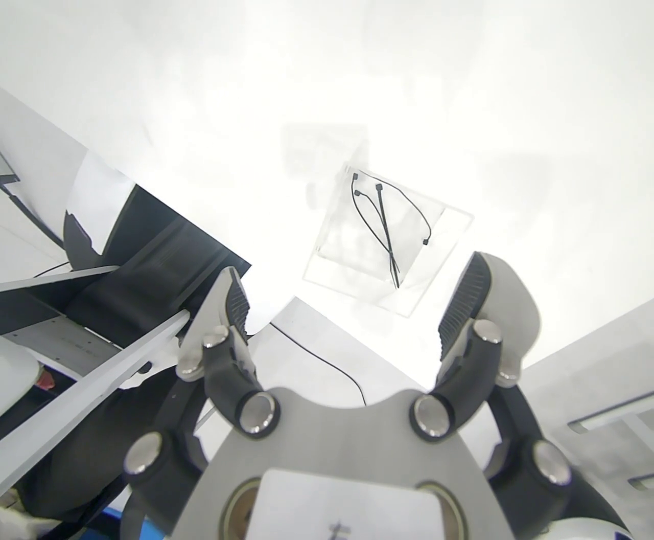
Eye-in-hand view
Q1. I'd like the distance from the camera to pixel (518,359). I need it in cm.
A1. The distance between the lens and pixel (518,359) is 7.6 cm.

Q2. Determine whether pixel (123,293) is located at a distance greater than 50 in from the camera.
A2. no

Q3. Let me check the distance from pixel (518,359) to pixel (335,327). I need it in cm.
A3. The Euclidean distance from pixel (518,359) to pixel (335,327) measures 107.1 cm.

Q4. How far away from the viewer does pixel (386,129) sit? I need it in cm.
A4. From the lens, pixel (386,129) is about 16.9 cm away.

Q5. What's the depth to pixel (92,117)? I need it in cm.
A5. The estimated depth of pixel (92,117) from the camera is 17.8 cm.

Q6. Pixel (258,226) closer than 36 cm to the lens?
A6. yes

